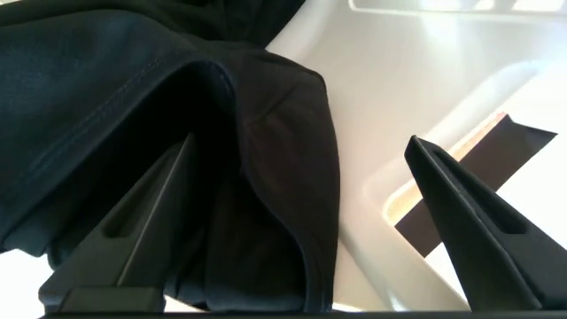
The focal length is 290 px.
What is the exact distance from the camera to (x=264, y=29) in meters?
0.386

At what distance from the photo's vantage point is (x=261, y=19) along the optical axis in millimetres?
379

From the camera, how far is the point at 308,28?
1.236 ft

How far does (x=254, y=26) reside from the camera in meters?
0.379

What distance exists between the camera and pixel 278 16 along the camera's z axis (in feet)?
1.263

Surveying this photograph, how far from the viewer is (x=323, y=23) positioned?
1.216 ft

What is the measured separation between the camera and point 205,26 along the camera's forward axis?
1.150 feet

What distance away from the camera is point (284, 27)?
394 mm

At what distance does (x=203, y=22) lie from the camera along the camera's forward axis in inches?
13.72
